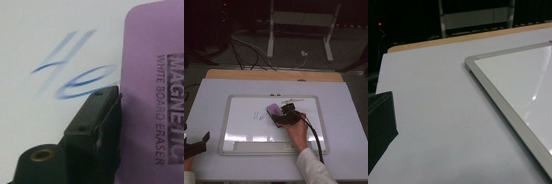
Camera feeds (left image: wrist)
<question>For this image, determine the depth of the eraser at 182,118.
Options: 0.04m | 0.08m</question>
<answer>0.08m</answer>
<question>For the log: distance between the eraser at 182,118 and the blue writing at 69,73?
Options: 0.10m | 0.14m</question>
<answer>0.10m</answer>
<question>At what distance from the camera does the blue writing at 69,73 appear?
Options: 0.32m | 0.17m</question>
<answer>0.17m</answer>
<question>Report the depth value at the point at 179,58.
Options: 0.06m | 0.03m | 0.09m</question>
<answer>0.09m</answer>
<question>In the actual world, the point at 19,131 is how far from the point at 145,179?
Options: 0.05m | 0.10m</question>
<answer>0.10m</answer>
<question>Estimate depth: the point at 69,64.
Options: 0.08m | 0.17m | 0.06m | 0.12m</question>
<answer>0.17m</answer>
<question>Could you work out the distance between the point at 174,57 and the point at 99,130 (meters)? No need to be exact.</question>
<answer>0.04m</answer>
